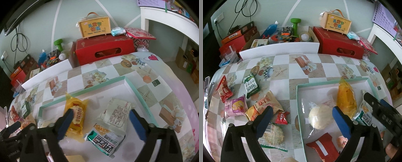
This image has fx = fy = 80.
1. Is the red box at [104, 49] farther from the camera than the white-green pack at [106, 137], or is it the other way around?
the red box
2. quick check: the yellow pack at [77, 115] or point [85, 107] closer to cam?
the yellow pack at [77, 115]
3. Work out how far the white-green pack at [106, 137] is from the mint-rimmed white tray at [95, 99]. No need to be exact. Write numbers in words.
eleven centimetres
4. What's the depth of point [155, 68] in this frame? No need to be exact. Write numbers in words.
twenty-three centimetres
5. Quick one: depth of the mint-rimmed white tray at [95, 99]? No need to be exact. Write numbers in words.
twenty-one centimetres
